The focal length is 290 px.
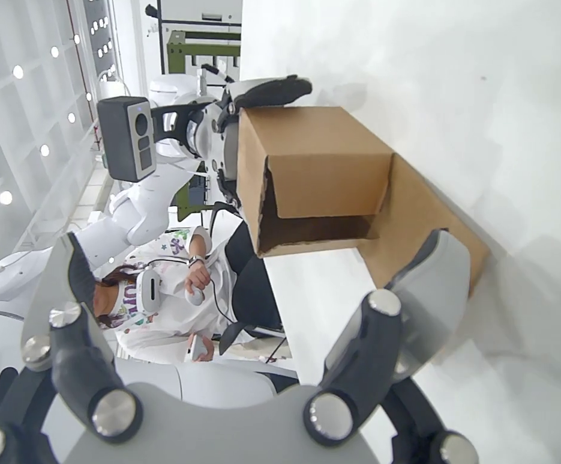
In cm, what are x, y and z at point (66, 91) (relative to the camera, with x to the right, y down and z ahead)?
(-471.4, -311.7, 539.5)

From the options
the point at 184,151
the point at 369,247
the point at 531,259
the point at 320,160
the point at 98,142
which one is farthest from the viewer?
the point at 98,142

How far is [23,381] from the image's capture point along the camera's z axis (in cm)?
6.5

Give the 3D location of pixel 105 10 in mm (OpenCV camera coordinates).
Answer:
(-3748, -4807, 5193)

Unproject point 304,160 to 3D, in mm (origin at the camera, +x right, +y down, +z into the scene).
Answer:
(13, -42, 166)

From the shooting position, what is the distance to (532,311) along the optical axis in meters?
0.12

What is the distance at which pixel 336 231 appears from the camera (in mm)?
207

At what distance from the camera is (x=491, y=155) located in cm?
12.6

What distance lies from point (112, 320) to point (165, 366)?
0.55 metres

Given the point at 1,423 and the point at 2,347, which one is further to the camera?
the point at 2,347

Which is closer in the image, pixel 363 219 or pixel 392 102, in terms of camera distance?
pixel 392 102

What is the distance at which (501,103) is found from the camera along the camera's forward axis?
11.8cm

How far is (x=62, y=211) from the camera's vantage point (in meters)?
5.38

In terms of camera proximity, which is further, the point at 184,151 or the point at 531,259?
the point at 184,151

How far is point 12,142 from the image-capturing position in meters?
4.13

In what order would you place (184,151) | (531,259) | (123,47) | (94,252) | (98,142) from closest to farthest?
(531,259)
(184,151)
(94,252)
(123,47)
(98,142)

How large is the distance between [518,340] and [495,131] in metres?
0.09

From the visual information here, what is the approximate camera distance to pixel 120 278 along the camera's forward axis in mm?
966

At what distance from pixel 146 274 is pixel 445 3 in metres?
1.01

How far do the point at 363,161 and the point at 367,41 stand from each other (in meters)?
0.09

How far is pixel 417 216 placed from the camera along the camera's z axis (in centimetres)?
16.3

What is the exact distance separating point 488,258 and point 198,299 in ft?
3.02
